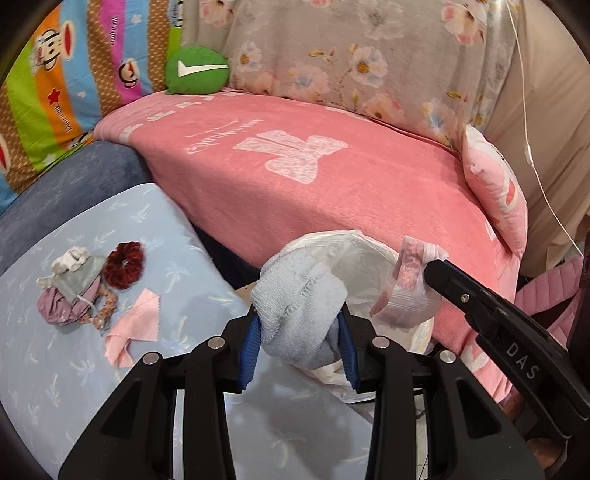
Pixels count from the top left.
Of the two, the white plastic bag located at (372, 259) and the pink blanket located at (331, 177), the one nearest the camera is the white plastic bag.
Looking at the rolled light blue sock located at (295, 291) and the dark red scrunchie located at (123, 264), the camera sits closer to the rolled light blue sock.
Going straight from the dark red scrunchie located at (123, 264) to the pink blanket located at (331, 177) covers 414 millimetres.
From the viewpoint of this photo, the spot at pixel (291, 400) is 204 millimetres away.
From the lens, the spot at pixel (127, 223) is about 333 millimetres away.
